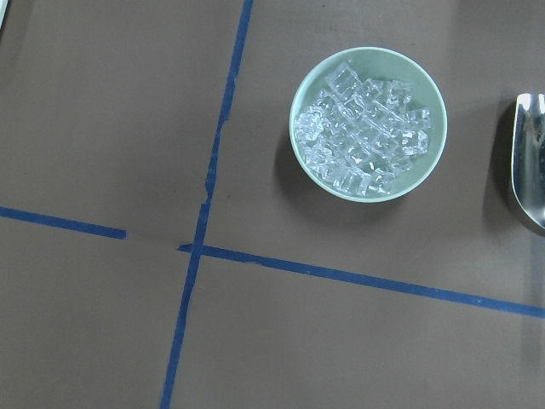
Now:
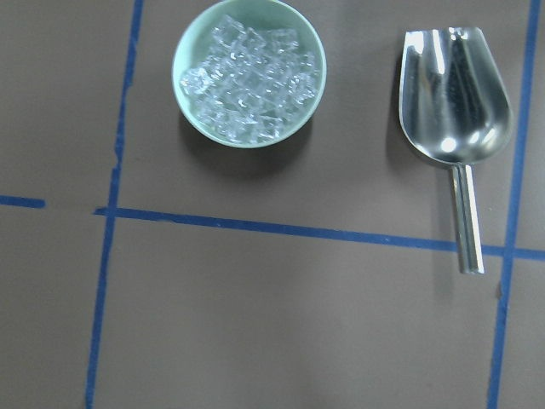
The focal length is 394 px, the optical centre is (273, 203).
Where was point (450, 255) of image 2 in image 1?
[539, 321]
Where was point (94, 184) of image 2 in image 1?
[181, 219]
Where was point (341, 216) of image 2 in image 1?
[434, 273]
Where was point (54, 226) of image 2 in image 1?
[133, 259]
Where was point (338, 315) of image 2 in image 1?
[424, 375]
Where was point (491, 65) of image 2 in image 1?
out of view
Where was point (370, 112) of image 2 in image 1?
[470, 170]
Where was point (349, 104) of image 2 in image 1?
[450, 160]
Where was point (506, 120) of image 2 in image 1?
out of view
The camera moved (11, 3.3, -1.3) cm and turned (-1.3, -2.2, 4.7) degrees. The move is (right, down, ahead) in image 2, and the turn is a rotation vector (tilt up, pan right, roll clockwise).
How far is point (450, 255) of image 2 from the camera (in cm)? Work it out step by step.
In image 1: (539, 321)
Lens distortion: small
Without the rotation = (539, 321) rotated by (1.3, 2.2, -4.7) degrees = (569, 291)
Shift in x = 569 - 450 = 119 px
Pixels from centre = 569 - 273 = 296 px
Depth = (focal length * move right - pixels from centre * move ahead) / shift = (394 * 11 - 296 * (-1.3)) / 119 = (4334 - (-384.8)) / 119 = 4718.8 / 119 = 39.7 cm
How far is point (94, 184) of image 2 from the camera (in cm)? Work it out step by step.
In image 1: (181, 219)
Lens distortion: small
Without the rotation = (181, 219) rotated by (1.3, 2.2, -4.7) degrees = (198, 217)
Shift in x = 198 - 94 = 104 px
Pixels from centre = 198 - 273 = -75 px
Depth = (focal length * move right - pixels from centre * move ahead) / shift = (394 * 11 - (-75) * (-1.3)) / 104 = (4334 - 97.5) / 104 = 4236.5 / 104 = 40.7 cm
